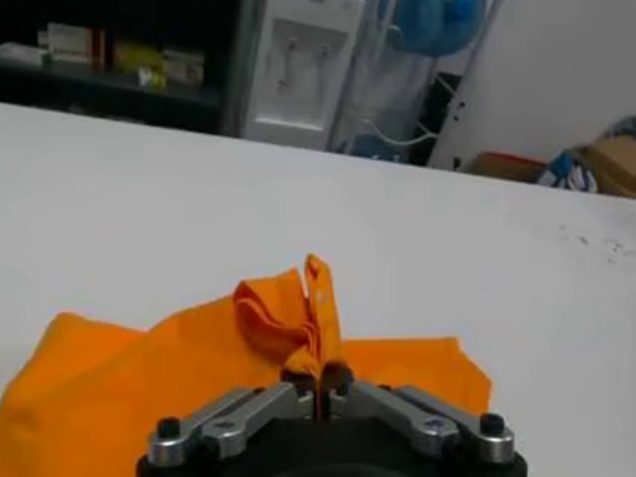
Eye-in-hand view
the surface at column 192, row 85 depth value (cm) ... 170.1
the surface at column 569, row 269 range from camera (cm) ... 58.2
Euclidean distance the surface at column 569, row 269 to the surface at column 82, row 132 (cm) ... 58.5
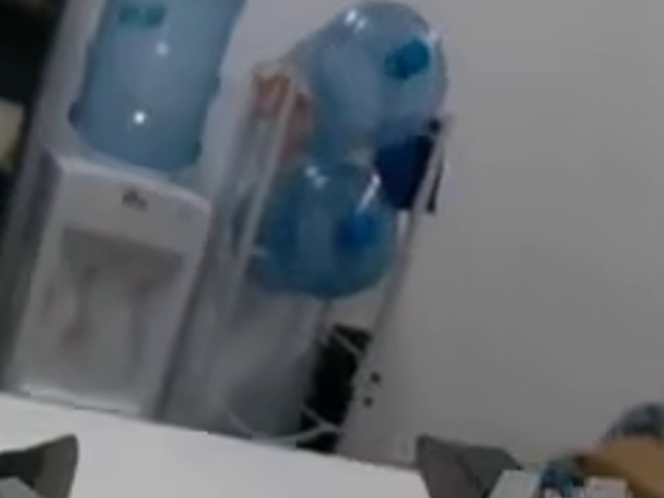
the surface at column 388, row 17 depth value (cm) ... 168.2
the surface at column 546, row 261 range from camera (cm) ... 238.6
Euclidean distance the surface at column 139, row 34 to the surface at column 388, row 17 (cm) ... 45.2
